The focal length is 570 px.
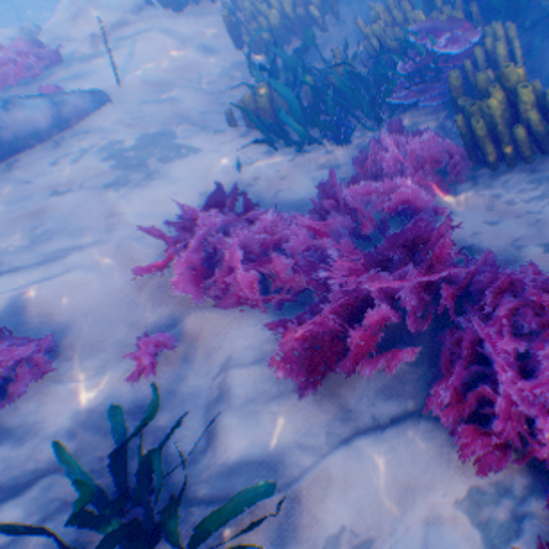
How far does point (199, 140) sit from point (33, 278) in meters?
2.91

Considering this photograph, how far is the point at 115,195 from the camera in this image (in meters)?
7.43

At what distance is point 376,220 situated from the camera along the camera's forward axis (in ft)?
18.8

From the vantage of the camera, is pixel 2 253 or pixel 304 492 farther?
pixel 2 253

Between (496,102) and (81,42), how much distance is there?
862 cm

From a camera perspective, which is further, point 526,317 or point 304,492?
point 304,492

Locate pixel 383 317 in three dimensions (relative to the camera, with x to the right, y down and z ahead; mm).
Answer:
(782, 302, 3917)

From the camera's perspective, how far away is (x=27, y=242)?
708 centimetres

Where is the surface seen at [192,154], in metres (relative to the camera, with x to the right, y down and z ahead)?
(-0.98, -1.56, 7.92)

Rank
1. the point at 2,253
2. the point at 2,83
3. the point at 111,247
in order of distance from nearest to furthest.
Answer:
the point at 111,247 → the point at 2,253 → the point at 2,83

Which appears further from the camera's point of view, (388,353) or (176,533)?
(388,353)

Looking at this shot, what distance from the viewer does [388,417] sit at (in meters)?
3.77

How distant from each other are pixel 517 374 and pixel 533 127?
10.7 feet

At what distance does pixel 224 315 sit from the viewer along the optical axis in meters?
5.24

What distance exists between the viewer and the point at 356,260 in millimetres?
4500

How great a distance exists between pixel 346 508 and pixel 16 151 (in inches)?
283

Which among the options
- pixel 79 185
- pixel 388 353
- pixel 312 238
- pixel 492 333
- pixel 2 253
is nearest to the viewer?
pixel 492 333

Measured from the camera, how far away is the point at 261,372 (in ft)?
15.1

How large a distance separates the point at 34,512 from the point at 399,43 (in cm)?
716

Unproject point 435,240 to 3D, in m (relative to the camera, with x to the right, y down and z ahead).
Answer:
(1.25, -0.26, 4.25)

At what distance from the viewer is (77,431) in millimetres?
4800

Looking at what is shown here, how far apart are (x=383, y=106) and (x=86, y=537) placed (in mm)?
6368

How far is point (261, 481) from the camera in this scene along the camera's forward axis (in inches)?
143
